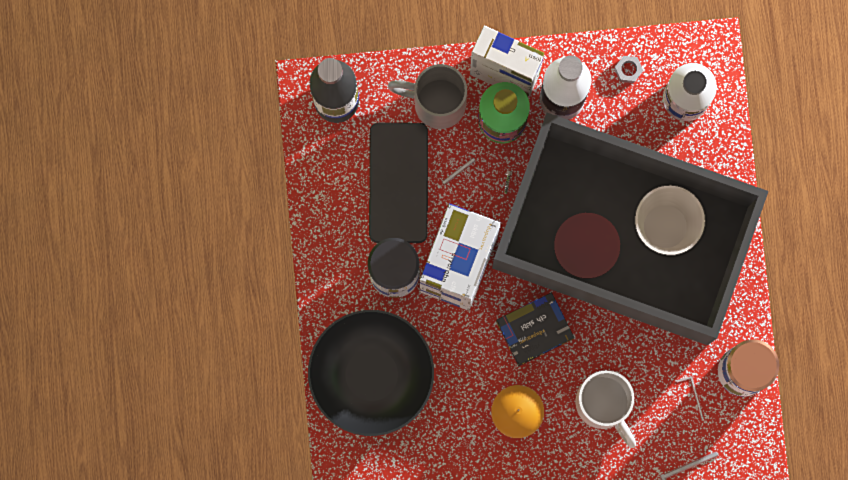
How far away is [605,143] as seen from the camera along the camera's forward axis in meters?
3.480

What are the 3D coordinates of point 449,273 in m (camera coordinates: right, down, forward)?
(0.032, 0.042, 3.397)

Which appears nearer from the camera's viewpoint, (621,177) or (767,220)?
(621,177)

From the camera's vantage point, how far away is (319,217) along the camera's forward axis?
11.733ft

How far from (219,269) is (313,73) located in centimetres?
108.0

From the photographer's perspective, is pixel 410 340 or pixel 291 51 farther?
pixel 291 51

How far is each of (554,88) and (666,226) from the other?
0.267 meters

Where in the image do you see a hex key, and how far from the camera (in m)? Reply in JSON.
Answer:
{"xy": [688, 466], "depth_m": 3.532}

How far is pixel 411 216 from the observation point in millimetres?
3568

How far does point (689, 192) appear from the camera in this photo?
349.8 cm

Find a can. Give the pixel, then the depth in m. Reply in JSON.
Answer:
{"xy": [748, 367], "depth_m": 3.430}

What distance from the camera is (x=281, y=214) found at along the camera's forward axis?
14.721 feet

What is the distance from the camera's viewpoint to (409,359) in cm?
354.3

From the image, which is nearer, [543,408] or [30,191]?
[543,408]

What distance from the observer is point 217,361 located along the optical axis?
4460mm

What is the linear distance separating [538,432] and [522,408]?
0.239 ft

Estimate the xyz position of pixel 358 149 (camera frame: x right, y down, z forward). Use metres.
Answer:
(-0.087, -0.120, 3.586)

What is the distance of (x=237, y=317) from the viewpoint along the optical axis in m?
4.468

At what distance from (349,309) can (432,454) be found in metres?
0.219
